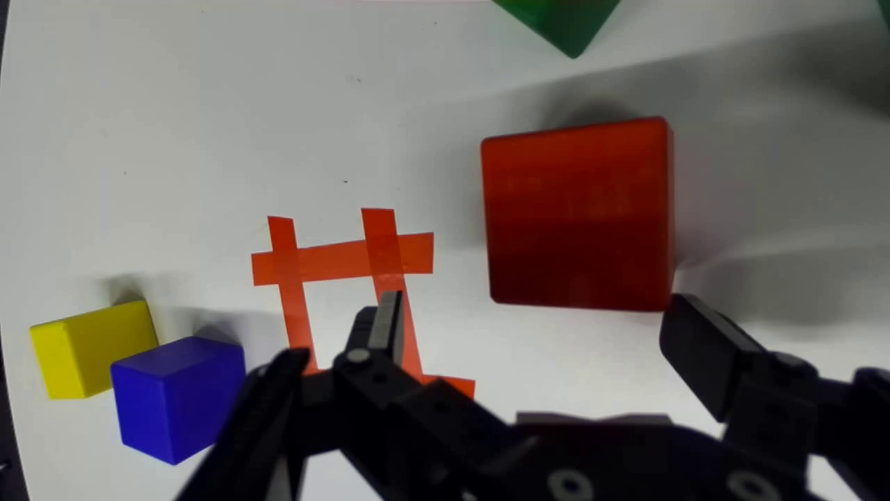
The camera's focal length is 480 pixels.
The red cube at x=576, y=181 stays put while the yellow cube at x=81, y=342 is moved to it. Is that move closer to the camera or farther from the camera?
1. farther 2. closer
-> 2. closer
is the blue cube at x=177, y=381 closer to the camera than the red cube at x=576, y=181 or farther? select one please
1. farther 2. closer
-> 1. farther
Which horizontal direction in the frame leads the red cube at x=576, y=181 to the yellow cube at x=81, y=342?
1. left 2. right
-> 1. left
Which way along the image's horizontal axis does the red cube at x=576, y=181 need to go to meet the blue cube at x=177, y=381? Select left or right.
1. left 2. right
-> 1. left
